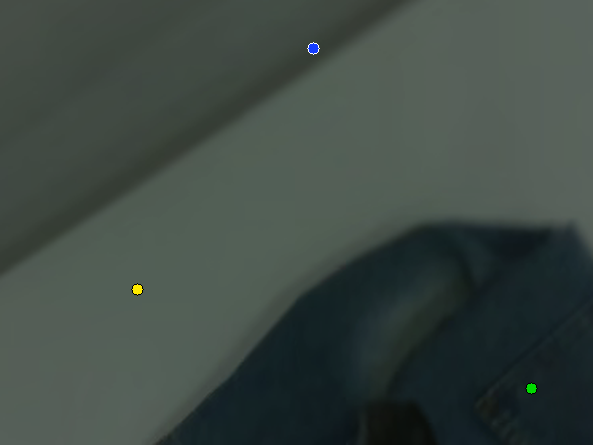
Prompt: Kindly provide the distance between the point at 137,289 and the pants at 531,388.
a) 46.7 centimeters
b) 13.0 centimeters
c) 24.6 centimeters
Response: c)

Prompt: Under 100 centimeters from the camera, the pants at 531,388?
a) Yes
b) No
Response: a)

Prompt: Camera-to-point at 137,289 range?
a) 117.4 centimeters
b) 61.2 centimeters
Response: b)

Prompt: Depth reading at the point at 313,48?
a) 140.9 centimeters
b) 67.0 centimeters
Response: b)

